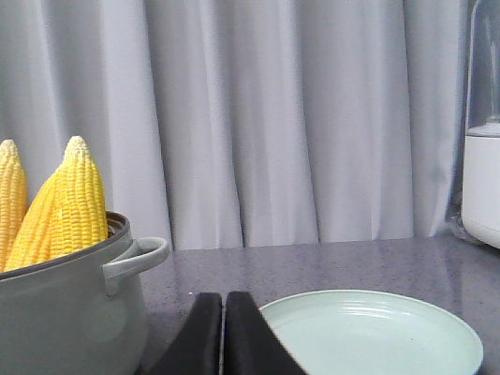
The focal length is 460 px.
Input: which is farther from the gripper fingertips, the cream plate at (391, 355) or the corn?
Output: the corn
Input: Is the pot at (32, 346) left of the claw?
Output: yes
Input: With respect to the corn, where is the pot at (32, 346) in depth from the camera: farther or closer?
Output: closer
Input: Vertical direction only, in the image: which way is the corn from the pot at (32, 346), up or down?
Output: up
